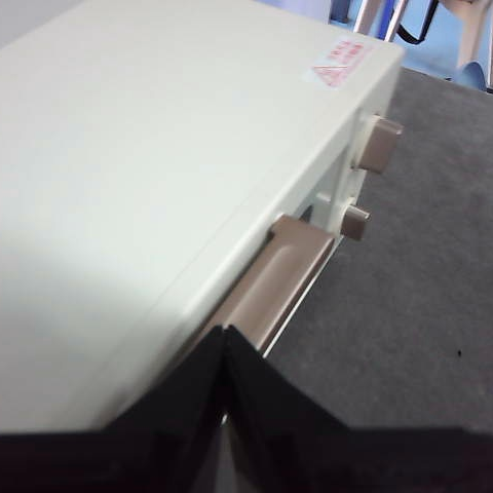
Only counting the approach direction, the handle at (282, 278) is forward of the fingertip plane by 0.061 m.
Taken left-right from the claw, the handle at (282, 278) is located 0.022 m right.
